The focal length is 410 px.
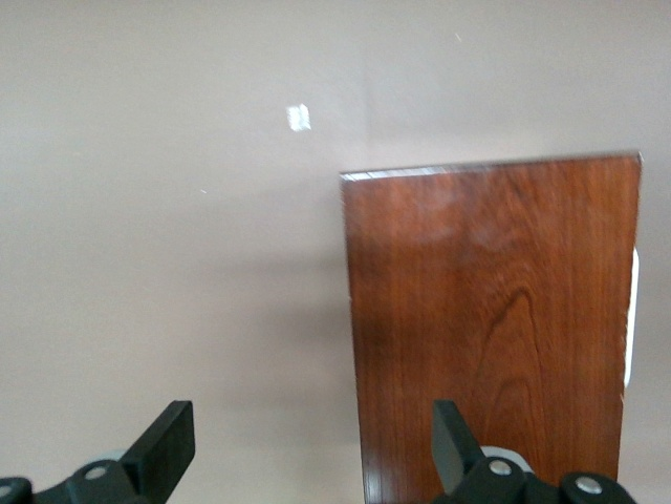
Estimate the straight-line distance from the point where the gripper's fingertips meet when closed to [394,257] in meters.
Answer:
0.219

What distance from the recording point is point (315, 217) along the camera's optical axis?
22.58 inches

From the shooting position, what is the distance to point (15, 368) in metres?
0.643

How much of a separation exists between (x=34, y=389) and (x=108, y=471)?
0.712m

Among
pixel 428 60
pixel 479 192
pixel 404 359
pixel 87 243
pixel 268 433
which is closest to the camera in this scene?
pixel 479 192

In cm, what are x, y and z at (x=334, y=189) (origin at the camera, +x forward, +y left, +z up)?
(56.4, 0.5, 9.3)

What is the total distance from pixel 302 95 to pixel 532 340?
0.405 meters

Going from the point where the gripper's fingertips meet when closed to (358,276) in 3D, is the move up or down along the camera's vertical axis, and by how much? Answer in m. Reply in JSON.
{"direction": "up", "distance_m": 0.044}

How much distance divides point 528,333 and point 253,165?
1.314 feet

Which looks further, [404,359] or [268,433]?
[268,433]

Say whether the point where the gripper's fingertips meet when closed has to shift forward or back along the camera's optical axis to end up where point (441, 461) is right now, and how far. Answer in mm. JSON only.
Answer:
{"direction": "back", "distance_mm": 31}

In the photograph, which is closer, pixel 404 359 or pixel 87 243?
pixel 404 359

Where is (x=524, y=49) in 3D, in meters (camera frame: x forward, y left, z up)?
(0.516, -0.238, 0.265)

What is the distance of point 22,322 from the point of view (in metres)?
0.626

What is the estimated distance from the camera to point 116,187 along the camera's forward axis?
576 millimetres

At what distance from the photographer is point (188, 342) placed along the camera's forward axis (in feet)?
2.040

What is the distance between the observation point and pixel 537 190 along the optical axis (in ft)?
1.144

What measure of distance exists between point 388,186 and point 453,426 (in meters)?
0.253

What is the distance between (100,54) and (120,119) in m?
0.085

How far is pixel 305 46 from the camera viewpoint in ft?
1.727

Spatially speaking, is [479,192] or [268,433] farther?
[268,433]

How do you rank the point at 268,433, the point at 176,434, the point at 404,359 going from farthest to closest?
the point at 268,433, the point at 404,359, the point at 176,434

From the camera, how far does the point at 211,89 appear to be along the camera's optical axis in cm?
54.2

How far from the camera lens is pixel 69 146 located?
1.856 ft

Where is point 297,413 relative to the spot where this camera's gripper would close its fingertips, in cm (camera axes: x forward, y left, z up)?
(47.5, 5.5, -18.4)

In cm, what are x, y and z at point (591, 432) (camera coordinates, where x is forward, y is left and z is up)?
(39.6, -24.9, -17.2)

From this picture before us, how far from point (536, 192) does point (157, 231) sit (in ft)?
1.622
